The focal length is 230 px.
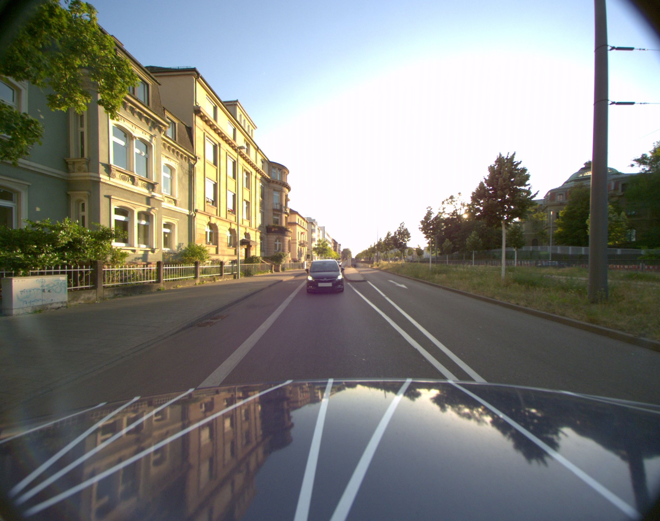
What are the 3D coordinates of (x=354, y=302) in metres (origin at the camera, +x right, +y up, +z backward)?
(0.93, -1.55, -9.18)

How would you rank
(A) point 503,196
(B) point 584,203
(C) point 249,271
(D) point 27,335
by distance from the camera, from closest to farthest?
(D) point 27,335 < (A) point 503,196 < (C) point 249,271 < (B) point 584,203

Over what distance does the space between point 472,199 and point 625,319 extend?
23.9 ft

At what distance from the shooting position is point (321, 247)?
5701cm

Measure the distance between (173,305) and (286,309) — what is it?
4113 millimetres

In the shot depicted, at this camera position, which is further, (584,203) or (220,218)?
(584,203)

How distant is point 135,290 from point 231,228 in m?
15.6

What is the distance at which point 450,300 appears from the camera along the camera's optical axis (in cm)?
895

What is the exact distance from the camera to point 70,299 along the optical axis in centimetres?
725

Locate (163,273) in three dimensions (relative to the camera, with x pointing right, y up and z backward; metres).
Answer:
(-7.93, -0.51, -10.95)

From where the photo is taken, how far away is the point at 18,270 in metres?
6.12

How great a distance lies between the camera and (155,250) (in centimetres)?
1321

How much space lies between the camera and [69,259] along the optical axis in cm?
716

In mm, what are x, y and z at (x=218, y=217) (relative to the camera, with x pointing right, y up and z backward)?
(-10472, 4213, -21499)

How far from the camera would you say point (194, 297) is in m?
9.88

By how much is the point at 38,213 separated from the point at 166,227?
9.41 metres

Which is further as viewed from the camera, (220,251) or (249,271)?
(249,271)

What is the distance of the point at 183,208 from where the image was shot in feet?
56.8

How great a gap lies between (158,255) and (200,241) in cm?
596

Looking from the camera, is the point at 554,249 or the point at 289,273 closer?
the point at 289,273

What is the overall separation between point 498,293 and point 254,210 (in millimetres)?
27797

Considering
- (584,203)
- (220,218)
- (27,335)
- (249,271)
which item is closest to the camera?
(27,335)

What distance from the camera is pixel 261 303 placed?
9.42m
